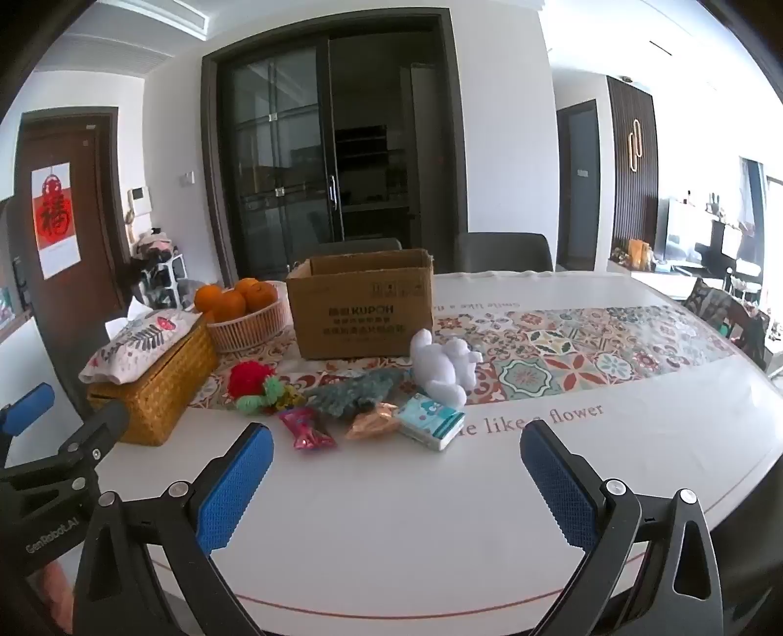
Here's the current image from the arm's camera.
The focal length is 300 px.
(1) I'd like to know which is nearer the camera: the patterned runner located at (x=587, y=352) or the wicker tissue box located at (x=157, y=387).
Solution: the wicker tissue box
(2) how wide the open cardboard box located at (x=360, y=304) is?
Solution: 8.9 inches
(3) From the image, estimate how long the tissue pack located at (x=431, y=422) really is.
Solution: 3.0 inches
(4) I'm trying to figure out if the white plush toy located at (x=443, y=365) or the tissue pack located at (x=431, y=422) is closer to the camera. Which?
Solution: the tissue pack
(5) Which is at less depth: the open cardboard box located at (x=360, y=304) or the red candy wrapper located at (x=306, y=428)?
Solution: the red candy wrapper
